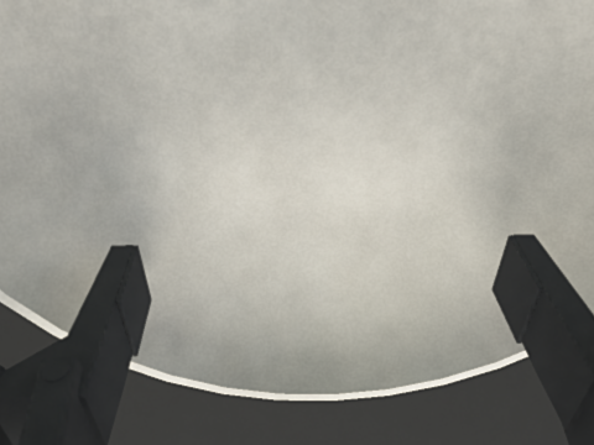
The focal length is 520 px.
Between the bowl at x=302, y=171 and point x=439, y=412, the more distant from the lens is point x=439, y=412.
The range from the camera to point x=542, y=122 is 135mm.
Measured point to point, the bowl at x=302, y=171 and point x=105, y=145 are 53mm apart.
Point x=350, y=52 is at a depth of 127mm.
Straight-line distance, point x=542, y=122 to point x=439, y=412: 149mm.
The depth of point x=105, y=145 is 131mm.
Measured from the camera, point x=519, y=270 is 122mm away.
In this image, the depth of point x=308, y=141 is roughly 142mm.
